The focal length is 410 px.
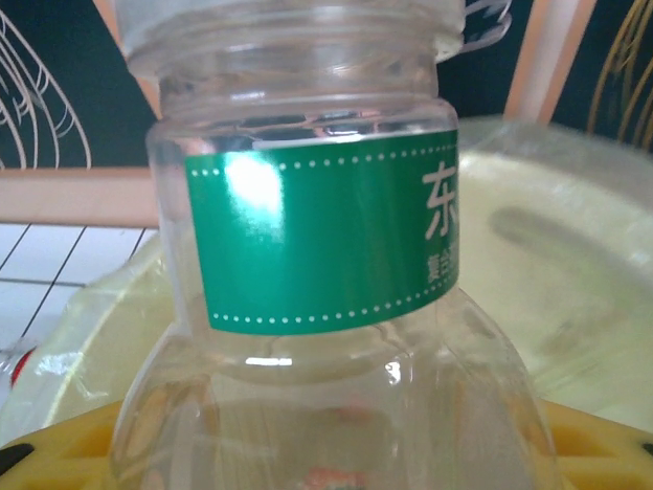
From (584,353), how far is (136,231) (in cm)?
56.6

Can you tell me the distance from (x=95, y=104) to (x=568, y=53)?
0.451 meters

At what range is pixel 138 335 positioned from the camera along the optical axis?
173 mm

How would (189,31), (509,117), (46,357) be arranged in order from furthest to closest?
(509,117) → (46,357) → (189,31)

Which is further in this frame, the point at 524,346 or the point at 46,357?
the point at 524,346

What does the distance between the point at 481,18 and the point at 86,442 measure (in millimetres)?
365

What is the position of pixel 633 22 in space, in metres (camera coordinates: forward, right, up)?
(0.309, 0.229, 0.166)

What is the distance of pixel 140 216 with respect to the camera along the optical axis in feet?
1.933

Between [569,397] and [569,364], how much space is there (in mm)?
23

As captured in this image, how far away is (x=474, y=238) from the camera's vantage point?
9.07 inches

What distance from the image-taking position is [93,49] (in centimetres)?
38.2

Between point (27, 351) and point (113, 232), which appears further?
point (113, 232)

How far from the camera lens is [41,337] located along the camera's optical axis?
0.516 meters

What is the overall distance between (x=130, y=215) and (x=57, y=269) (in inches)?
4.98

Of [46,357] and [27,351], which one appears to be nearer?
[46,357]

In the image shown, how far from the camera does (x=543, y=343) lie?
0.818ft

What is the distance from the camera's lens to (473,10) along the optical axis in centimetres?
31.5

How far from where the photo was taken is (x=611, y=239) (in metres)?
0.180

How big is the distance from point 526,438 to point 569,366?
8.13 inches

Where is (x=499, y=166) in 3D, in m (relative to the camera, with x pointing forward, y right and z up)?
(0.190, 0.080, 0.036)

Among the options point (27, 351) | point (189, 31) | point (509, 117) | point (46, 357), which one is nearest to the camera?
point (189, 31)

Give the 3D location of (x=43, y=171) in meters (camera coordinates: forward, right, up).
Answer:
(0.535, -0.370, 0.096)

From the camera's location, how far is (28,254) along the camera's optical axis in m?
0.600
